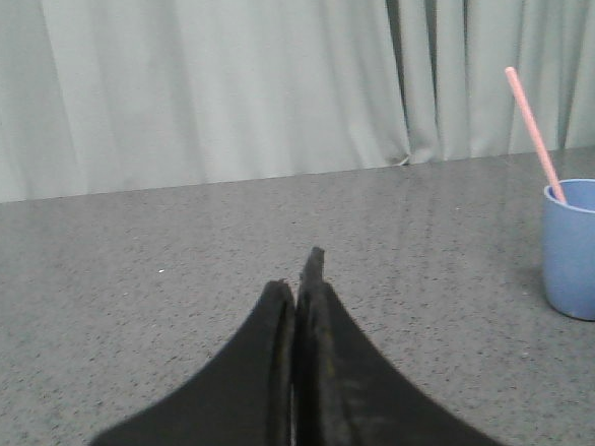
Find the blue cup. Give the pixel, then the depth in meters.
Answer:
(587,251), 0.392 meters

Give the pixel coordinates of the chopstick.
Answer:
(533, 134)

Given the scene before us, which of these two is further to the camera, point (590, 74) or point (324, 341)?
point (590, 74)

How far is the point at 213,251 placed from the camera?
22.98 inches

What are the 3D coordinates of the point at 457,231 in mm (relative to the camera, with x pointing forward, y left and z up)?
(598, -192, -10)

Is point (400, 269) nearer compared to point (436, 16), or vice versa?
point (400, 269)

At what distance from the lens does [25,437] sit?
347 mm

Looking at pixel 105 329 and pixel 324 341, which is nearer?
pixel 324 341

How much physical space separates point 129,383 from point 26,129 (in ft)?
1.655

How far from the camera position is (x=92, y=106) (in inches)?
28.55

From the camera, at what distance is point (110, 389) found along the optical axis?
38.5 centimetres

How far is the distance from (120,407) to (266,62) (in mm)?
536

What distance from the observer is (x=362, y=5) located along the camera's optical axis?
0.721 meters

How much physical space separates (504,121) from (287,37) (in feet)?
1.288

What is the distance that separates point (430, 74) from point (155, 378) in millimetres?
618

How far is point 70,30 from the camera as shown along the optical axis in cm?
68.3

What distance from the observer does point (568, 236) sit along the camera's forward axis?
398 millimetres

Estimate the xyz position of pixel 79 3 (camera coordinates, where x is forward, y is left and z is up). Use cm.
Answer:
(67.2, 29.4, 29.7)

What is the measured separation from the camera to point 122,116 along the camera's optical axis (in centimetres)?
73.8
